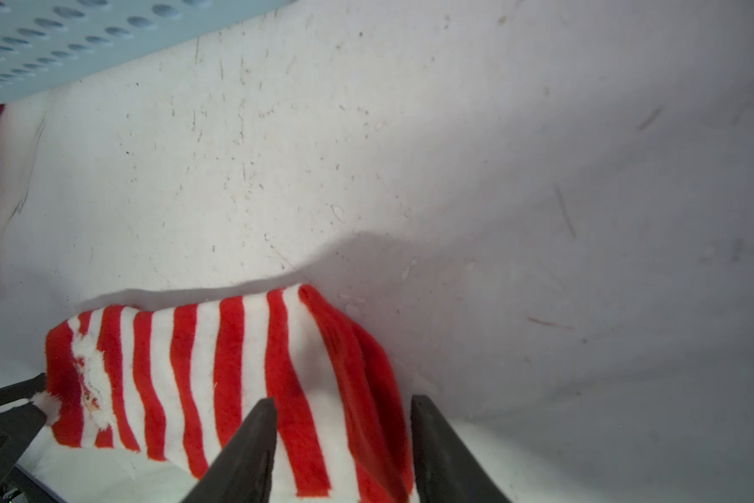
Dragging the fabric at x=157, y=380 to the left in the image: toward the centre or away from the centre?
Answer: away from the centre
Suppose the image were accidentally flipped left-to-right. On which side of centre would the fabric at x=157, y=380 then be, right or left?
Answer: right
